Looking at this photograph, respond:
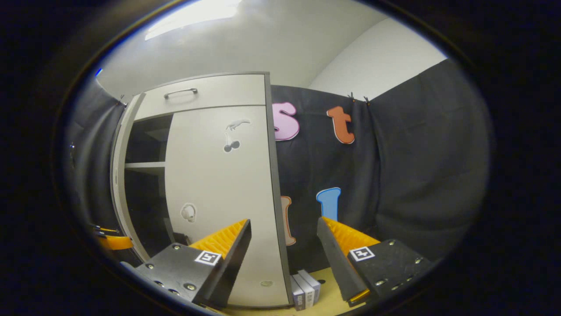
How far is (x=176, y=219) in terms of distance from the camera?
0.222 m

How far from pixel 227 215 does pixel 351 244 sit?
242 mm

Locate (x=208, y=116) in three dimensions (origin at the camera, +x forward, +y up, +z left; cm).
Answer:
(29.0, 12.0, 17.4)

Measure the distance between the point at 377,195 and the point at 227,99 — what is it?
2.955 ft

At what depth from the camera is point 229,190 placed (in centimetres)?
26.5

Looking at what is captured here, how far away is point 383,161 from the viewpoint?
2.300 feet

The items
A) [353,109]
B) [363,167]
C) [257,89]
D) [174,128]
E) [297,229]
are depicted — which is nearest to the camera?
[174,128]

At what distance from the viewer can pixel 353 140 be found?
2.373 ft

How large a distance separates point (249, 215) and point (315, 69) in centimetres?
220.3

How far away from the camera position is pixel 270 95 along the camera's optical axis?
344 millimetres

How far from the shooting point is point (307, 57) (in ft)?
4.457

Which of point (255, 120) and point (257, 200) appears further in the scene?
point (255, 120)

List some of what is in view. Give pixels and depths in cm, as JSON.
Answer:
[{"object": "cabinet", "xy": [206, 92], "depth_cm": 30.7}]

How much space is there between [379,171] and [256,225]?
2.622ft

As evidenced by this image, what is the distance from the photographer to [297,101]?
714 millimetres

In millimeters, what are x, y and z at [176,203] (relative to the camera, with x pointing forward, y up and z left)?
(231, -104, 228)

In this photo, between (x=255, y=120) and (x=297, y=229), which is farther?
(x=297, y=229)

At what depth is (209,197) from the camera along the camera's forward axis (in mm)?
253
